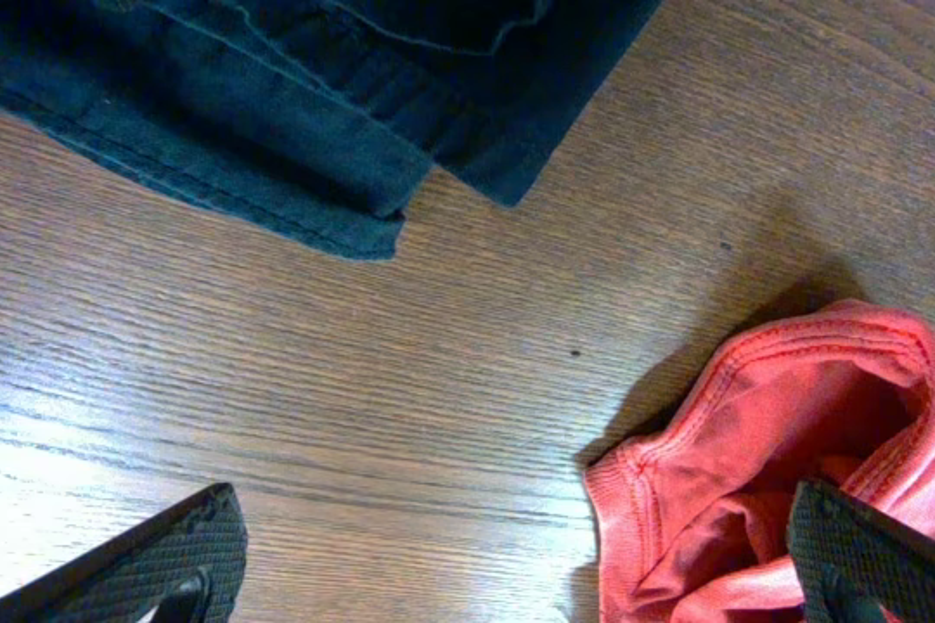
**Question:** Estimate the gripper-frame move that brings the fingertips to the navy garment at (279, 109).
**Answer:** 1.7 inches left; 2.4 inches up; 1.4 inches forward

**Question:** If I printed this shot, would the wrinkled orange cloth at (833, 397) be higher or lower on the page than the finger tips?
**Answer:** Higher

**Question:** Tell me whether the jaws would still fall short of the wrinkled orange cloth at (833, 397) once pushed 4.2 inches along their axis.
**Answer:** No

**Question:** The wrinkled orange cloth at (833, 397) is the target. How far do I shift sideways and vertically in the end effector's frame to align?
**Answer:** 3.8 inches right; 1.1 inches down

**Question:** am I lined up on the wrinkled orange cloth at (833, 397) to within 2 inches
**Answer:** No

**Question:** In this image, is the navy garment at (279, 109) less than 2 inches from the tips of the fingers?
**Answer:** No

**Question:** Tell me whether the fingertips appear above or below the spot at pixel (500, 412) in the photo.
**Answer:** Below

